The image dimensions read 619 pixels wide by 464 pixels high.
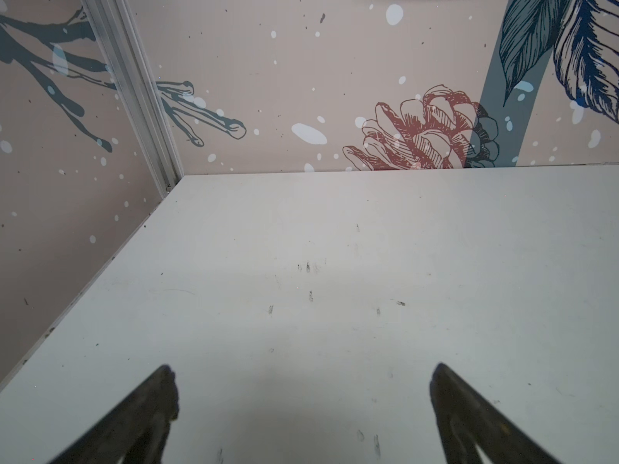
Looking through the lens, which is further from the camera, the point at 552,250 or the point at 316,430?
the point at 552,250

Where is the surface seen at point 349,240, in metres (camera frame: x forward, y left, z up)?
(0.317, -0.047, -0.009)

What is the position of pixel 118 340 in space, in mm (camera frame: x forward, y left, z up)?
(227, 170, -90)

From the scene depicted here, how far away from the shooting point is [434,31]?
1.247ft

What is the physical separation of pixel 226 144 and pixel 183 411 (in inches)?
15.85

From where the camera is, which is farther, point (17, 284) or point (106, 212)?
point (106, 212)

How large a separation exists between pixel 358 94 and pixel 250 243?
0.292 meters

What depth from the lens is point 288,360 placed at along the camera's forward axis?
21.0cm

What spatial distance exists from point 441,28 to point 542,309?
14.44 inches

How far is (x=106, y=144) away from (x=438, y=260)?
47.0cm

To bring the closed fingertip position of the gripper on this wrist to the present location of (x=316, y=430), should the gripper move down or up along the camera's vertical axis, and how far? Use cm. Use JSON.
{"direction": "down", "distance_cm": 7.3}

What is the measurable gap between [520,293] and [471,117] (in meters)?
0.310

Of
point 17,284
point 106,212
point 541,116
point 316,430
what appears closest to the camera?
point 316,430

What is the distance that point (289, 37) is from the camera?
15.12 inches

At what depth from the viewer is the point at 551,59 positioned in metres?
0.397

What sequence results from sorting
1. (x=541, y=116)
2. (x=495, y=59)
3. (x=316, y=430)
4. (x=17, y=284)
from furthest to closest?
(x=541, y=116) > (x=495, y=59) > (x=17, y=284) > (x=316, y=430)

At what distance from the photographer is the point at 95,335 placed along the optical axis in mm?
231

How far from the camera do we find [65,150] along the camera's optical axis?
309 millimetres

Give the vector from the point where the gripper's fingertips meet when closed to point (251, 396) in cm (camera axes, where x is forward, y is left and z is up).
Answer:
(9.6, 3.8, -6.3)

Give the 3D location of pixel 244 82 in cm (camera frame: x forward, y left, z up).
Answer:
(41.8, 10.7, 22.9)

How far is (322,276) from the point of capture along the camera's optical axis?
0.904 ft

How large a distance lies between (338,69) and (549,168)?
0.366m

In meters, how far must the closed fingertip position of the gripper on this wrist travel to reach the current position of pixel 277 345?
0.133

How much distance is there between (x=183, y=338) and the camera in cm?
22.7

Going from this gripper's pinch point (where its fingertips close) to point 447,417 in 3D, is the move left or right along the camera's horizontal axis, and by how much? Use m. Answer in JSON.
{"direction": "right", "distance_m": 0.048}

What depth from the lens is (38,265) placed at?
28.2 centimetres
